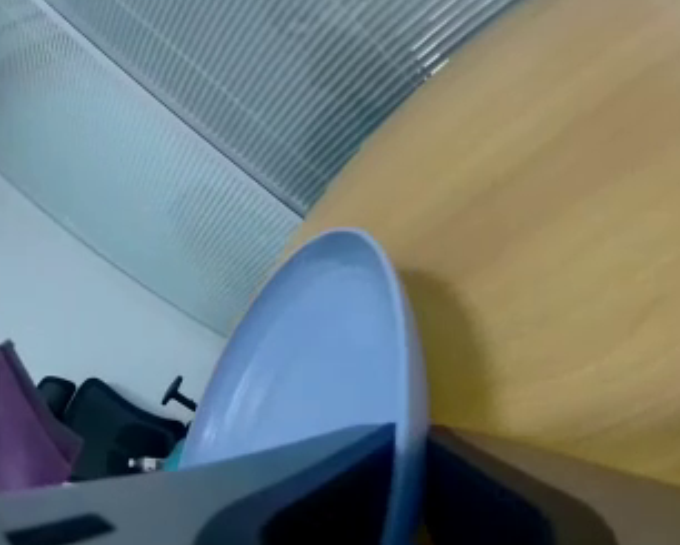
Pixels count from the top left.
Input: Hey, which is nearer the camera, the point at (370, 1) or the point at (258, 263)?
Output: Closer: the point at (370, 1)
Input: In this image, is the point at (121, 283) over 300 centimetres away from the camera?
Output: no
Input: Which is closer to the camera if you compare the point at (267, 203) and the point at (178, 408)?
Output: Looks like the point at (267, 203).
